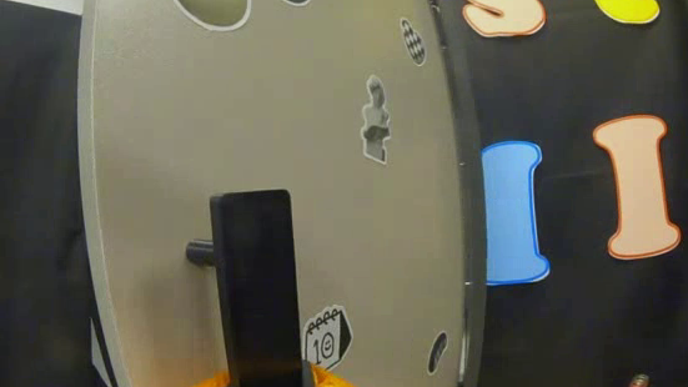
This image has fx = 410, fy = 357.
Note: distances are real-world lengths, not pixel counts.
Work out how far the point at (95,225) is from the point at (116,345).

41mm

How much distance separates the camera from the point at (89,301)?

730mm

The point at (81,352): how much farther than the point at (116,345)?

598mm

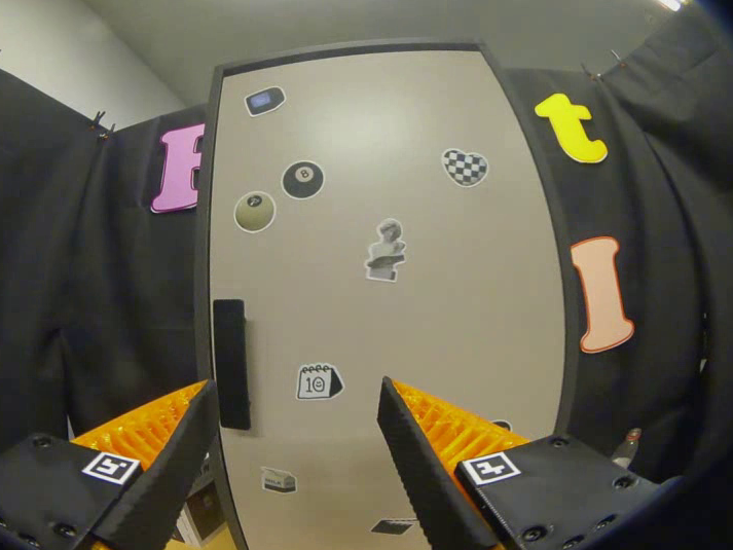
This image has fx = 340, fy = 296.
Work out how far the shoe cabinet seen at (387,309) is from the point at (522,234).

159mm

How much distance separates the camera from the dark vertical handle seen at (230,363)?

293mm

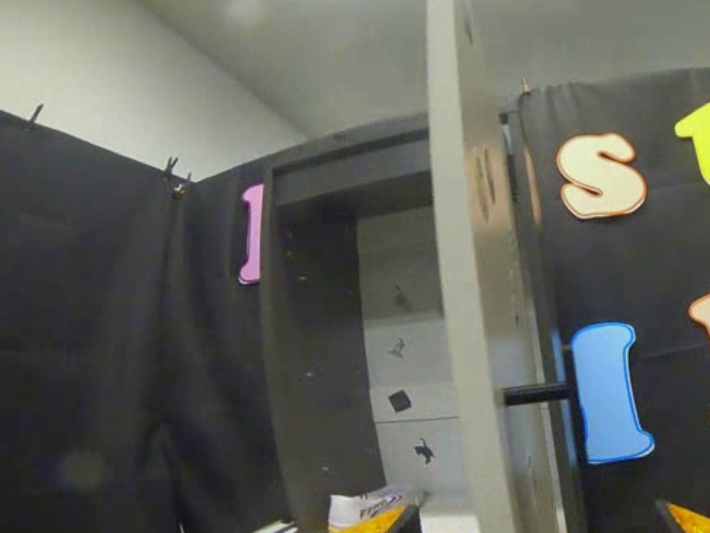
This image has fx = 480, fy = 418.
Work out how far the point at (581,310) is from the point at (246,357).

611mm

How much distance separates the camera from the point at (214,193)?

1071mm

